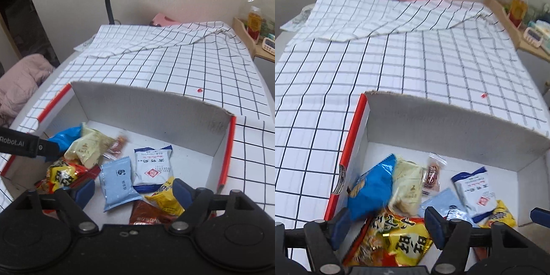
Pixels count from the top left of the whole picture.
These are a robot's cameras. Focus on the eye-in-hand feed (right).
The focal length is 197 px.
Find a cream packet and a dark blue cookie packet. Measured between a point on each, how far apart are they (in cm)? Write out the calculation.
Cream packet: at (407, 186), depth ≈ 23.2 cm
Dark blue cookie packet: at (372, 189), depth ≈ 21.8 cm
Gap across the image ≈ 4.1 cm
Depth gap = 23.2 − 21.8 = 1.4 cm
Distance = √(gap across the image² + depth gap²) = √(4.1² + 1.4²) = 4.3 cm
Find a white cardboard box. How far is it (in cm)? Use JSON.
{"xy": [455, 121], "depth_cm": 23.1}
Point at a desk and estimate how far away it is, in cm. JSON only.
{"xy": [312, 121], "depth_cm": 32.0}
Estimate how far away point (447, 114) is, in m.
0.22
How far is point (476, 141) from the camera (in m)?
0.25
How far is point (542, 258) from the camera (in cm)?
5.3
